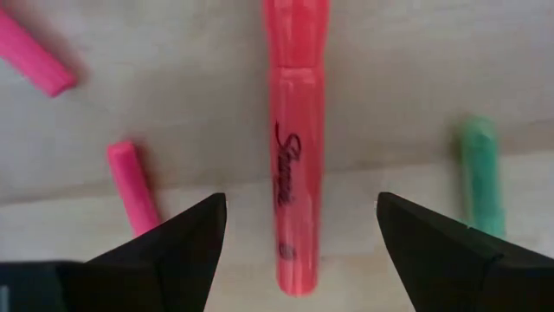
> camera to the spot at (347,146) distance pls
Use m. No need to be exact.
Looking through the camera, the spot at (347,146) is about 0.11 m away.
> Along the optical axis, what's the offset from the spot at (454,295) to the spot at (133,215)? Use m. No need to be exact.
Relative to the camera, the spot at (133,215) is deeper than the spot at (454,295) by 0.04 m.
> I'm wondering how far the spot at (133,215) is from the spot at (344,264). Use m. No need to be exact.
A straight line from the spot at (344,264) to the spot at (133,215) would be 0.10 m long.
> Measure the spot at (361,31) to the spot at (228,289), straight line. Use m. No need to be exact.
The estimated distance from the spot at (228,289) to the spot at (361,31) is 0.13 m.
